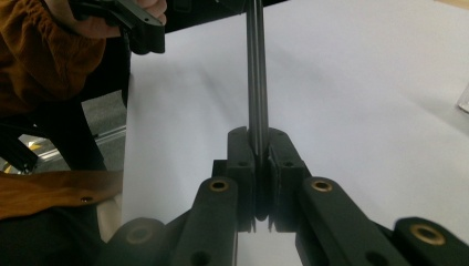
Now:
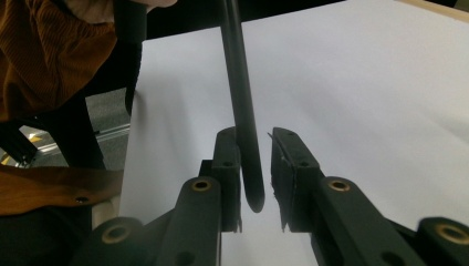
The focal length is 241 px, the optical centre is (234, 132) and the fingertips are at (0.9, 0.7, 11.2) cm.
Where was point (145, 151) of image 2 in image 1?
[142, 148]
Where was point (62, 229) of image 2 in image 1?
[70, 228]
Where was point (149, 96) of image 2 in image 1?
[144, 96]
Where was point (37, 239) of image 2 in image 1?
[47, 238]
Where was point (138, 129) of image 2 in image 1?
[134, 128]
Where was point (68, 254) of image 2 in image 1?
[78, 249]
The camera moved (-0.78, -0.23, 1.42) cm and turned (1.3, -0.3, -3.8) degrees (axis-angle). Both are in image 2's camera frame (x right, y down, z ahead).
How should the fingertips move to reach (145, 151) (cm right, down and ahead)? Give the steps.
Same point in image 1: (142, 148)
Lens distortion: small
Without the rotation = (142, 148) rotated by (-1.3, 0.3, 3.8) degrees = (142, 147)
Parallax in y = 147 - 151 = -4 px, too small to triangulate
Depth ~ 24.2 cm
Right of the camera = (x - centre x) * depth / focal length = (145 - 234) * 24.2 / 241 = -8.9 cm
Down from the camera = (y - centre y) * depth / focal length = (151 - 132) * 24.2 / 241 = 1.9 cm
Offset = (right, down, depth) - fingertips = (-8.9, 1.9, 24.2) - (0.9, 0.7, 11.2) = (-9.8, 1.2, 13.0) cm
Between the fingers? no
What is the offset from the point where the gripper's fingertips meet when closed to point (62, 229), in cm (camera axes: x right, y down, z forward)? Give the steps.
Same point in image 1: (70, 228)
Lens distortion: small
Without the rotation = (70, 228) rotated by (-1.3, 0.3, 3.8) degrees = (64, 223)
Parallax in y = 223 - 229 = -6 px, too small to triangulate
Depth ~ 24.8 cm
Right of the camera ~ -17.9 cm
Down from the camera ~ 10.2 cm
Offset = (right, down, depth) - fingertips = (-17.9, 10.2, 24.8) - (0.9, 0.7, 11.2) = (-18.8, 9.5, 13.6) cm
Between the fingers? no
